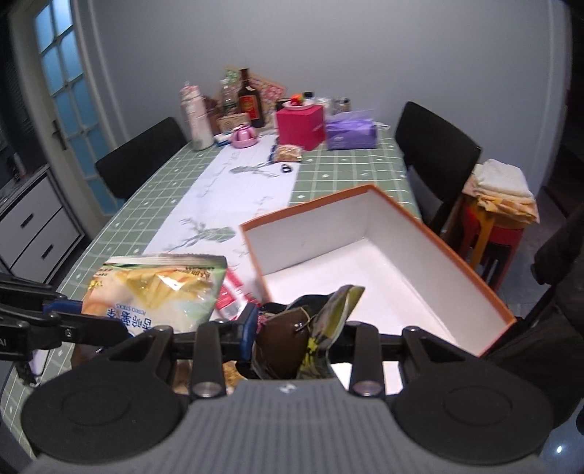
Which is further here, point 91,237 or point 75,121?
point 91,237

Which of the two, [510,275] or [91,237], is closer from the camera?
[510,275]

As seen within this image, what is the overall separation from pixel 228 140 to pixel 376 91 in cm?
58.3

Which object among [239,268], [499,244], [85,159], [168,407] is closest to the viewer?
[168,407]

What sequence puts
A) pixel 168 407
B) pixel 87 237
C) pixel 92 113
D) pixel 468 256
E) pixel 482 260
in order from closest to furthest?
pixel 168 407, pixel 468 256, pixel 482 260, pixel 92 113, pixel 87 237

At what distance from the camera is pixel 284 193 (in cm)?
62.0

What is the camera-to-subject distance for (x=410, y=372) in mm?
67

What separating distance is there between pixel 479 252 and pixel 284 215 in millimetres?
840

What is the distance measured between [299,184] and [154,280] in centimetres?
53.5

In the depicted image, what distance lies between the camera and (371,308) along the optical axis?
371 mm

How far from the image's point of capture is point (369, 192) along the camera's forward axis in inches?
16.15

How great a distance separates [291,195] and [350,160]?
224mm

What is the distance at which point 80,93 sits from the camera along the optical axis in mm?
1092

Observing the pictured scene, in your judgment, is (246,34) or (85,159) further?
(85,159)

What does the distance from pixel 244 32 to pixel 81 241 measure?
6.432ft

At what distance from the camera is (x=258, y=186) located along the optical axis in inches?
26.02

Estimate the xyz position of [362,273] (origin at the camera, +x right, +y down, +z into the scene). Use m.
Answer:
(0.117, 0.044, 0.420)

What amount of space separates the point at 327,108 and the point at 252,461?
0.996 metres

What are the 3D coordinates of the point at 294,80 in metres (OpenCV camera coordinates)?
(0.020, -0.624, 0.903)

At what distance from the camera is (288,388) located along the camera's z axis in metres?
0.054

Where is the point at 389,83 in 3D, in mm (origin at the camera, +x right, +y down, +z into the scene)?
(373, -600, 837)

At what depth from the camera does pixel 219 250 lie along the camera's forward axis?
1.658 ft

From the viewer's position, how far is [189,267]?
0.159 metres
